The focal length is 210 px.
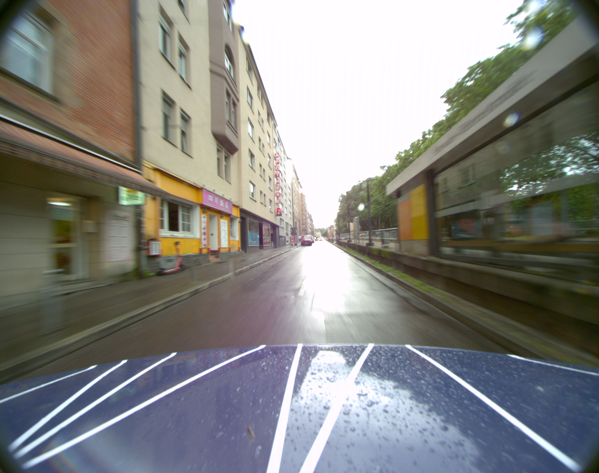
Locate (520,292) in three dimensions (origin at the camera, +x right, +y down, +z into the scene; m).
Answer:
(3.37, 0.82, 3.23)

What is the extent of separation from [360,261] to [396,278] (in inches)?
231

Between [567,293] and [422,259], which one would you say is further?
[422,259]

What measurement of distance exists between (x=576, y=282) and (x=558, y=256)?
0.65 meters

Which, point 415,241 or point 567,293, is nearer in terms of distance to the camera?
point 567,293

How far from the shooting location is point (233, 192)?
14761 mm

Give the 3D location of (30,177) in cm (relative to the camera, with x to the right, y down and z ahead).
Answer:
(-566, -129, 441)

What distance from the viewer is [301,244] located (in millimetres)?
39052

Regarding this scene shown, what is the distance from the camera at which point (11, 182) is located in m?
4.13

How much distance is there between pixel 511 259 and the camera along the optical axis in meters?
3.70

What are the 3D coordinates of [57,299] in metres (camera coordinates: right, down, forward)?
(-5.62, 1.41, 4.86)

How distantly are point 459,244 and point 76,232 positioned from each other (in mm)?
10147

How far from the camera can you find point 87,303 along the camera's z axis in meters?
4.92

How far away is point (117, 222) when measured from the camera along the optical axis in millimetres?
6256

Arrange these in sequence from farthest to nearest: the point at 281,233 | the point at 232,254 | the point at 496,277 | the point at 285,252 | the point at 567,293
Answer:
the point at 281,233
the point at 285,252
the point at 232,254
the point at 496,277
the point at 567,293

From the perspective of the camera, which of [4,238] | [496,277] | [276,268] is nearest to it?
[496,277]

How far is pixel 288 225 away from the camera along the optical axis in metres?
41.4

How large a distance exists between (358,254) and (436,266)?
34.7 feet

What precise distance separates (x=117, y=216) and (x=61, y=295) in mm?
2379

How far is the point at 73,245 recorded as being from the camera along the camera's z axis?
6467 millimetres

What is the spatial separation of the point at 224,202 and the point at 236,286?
697 cm

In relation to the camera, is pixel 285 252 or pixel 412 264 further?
pixel 285 252

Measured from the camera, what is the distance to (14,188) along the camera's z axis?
4.16 meters
